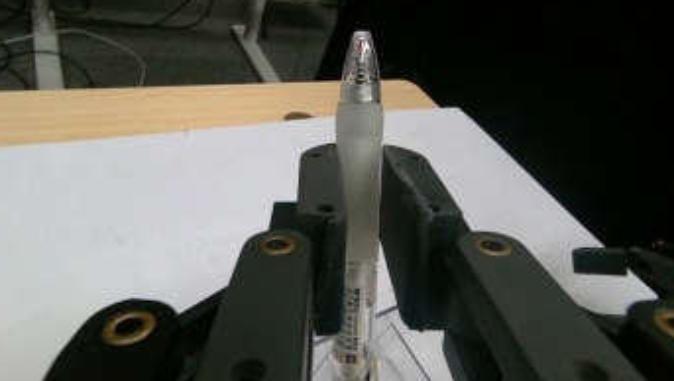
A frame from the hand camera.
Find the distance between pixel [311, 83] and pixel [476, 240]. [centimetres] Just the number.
52.3
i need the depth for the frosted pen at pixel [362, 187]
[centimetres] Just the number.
10.7
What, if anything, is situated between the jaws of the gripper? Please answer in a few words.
A clear and frosted pen
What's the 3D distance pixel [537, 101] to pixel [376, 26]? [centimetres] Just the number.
55.9
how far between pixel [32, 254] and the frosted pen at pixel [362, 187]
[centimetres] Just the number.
26.7
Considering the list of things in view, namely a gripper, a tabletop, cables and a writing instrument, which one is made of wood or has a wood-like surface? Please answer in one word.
Tabletop
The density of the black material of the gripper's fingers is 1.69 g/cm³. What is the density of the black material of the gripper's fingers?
The density of the black material of the gripper's fingers is 1.69 g/cm³.
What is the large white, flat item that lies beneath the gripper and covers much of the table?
It appears to be a large sheet of white paper.
